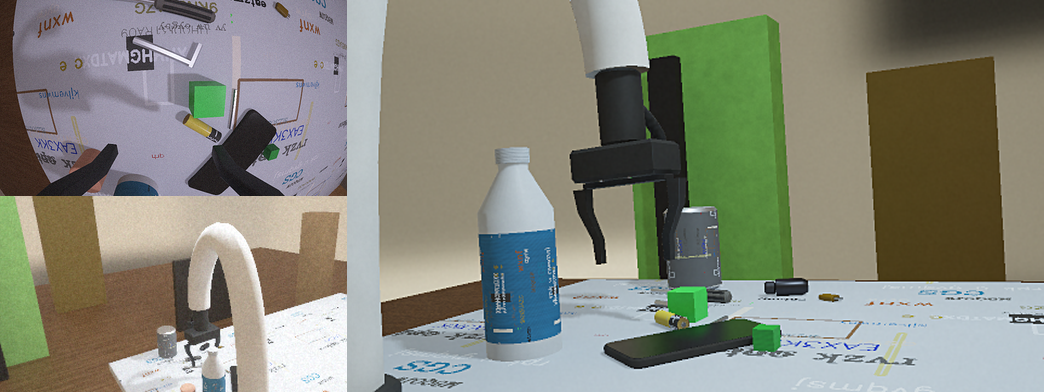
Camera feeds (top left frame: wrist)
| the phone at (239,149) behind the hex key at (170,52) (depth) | 1.4 in |
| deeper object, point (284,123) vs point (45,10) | Point (284,123) |
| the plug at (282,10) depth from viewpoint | 5.4 in |
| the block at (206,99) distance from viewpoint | 5.3 in |
